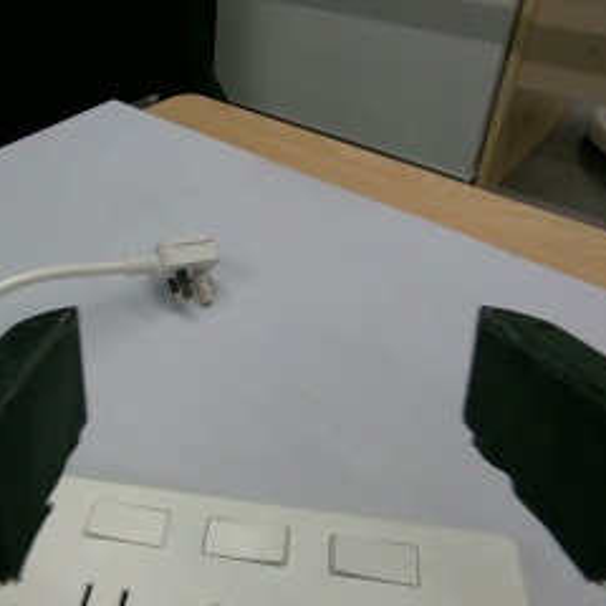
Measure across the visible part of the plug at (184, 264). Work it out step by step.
True size: about 3.5 cm
Opposite edges: (184, 238), (184, 301)
Apparent size = 301 - 238 = 63 px
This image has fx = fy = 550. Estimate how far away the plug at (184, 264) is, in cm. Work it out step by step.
Depth = focal length * true size / apparent size = 550 * 3.5 / 63 = 30.6 cm
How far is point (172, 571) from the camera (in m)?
0.19
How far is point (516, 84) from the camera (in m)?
1.26
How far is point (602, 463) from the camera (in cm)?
7.0
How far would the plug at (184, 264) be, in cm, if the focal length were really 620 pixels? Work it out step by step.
Depth = focal length * true size / apparent size = 620 * 3.5 / 63 = 34.4 cm
